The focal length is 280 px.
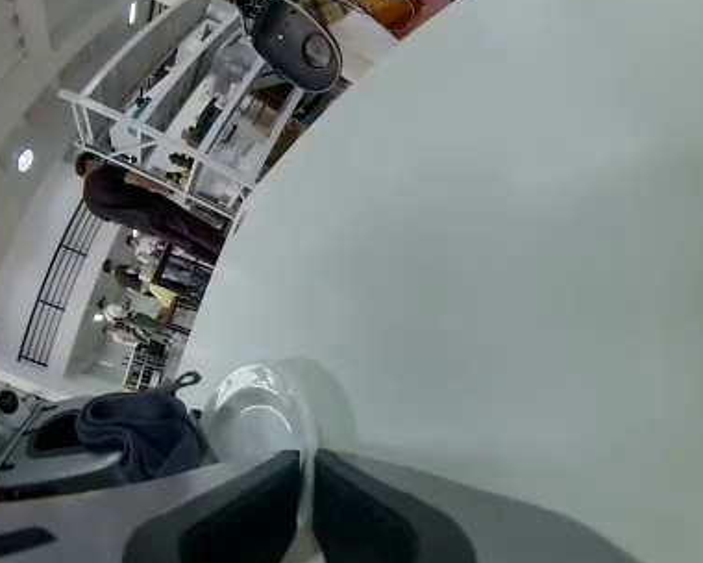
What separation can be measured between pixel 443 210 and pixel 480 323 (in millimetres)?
66

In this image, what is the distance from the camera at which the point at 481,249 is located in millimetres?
119

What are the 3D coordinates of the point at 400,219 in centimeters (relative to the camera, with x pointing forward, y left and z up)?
(16.8, -2.9, 3.7)

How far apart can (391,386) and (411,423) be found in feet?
0.066

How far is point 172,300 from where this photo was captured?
2.853 m

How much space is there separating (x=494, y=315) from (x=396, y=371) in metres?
0.049

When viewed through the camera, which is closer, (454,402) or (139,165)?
(454,402)

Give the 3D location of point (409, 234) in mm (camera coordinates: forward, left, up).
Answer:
(157, -32, 26)

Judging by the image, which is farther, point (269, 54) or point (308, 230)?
point (269, 54)

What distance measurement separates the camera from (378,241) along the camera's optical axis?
17.6 cm

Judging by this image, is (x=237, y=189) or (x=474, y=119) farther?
(x=237, y=189)

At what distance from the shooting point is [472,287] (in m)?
0.114

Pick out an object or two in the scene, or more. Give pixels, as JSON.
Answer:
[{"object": "plate", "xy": [254, 402]}]

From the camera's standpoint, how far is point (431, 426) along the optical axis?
99 millimetres

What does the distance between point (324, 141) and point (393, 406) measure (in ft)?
1.048

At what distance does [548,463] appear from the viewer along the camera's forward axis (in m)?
0.066

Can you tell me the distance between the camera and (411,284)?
0.463 ft

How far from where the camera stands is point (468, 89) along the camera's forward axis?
16.4 cm
